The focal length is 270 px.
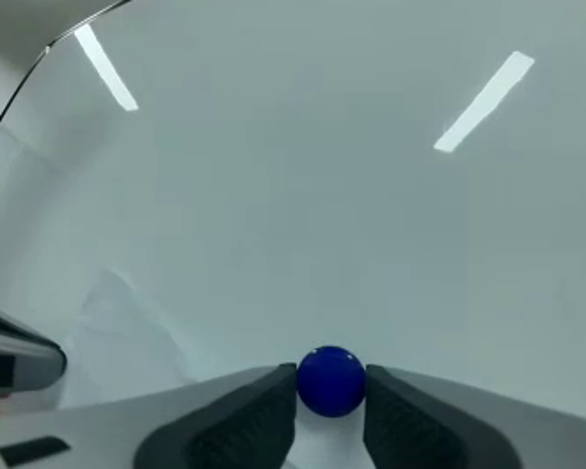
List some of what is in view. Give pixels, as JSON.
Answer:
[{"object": "magnet", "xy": [329, 379]}]

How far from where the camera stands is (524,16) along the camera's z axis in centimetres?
17.9

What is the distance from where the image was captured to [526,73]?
0.167 meters

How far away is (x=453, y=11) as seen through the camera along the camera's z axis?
0.642ft

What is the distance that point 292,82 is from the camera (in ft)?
0.689

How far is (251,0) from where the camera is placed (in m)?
0.253

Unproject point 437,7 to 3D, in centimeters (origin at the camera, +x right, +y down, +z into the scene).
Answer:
(14.1, -23.5, 20.0)

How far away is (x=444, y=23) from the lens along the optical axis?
0.194m

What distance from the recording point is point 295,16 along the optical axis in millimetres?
232

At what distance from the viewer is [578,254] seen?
0.441 feet
